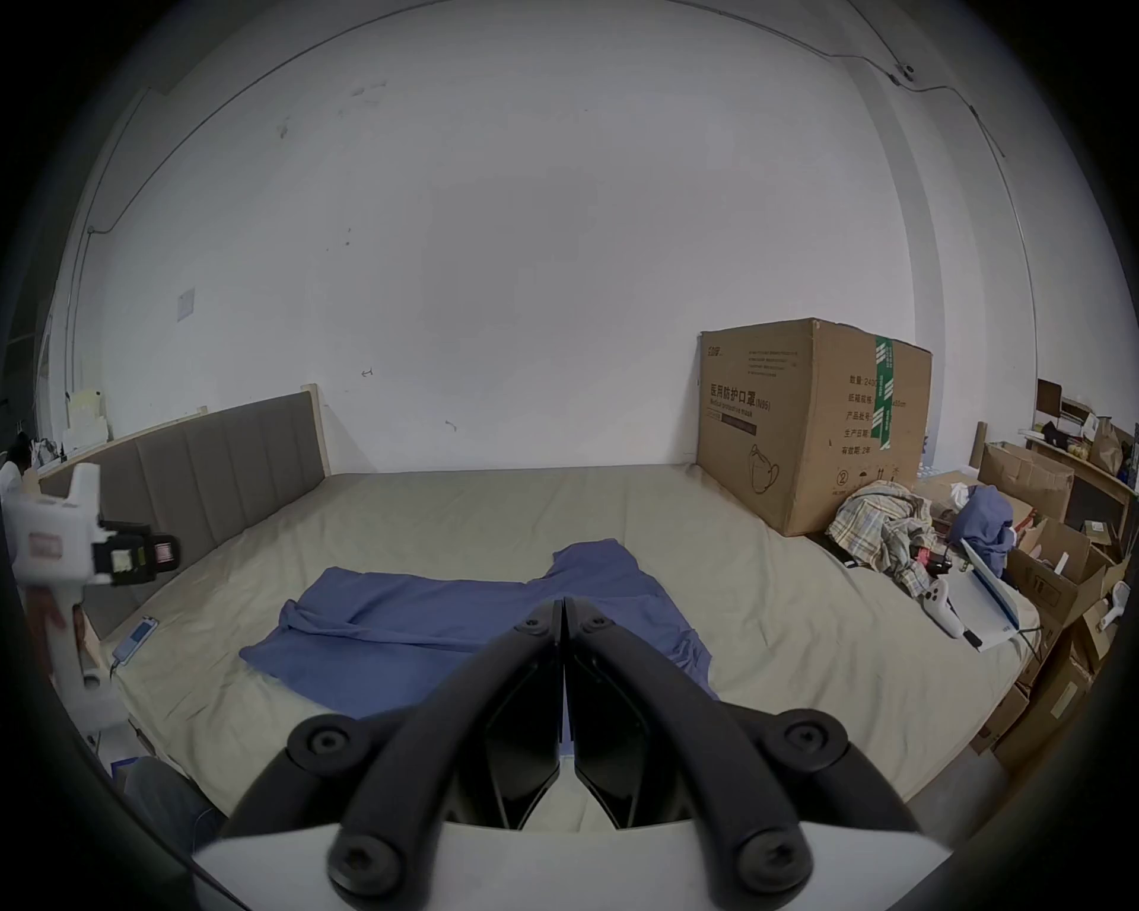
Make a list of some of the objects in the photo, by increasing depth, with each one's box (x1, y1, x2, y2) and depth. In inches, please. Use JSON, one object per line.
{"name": "blue cloth", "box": [239, 539, 714, 718], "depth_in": 15.3}
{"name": "large cardboard box", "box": [697, 318, 931, 536], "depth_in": 25.3}

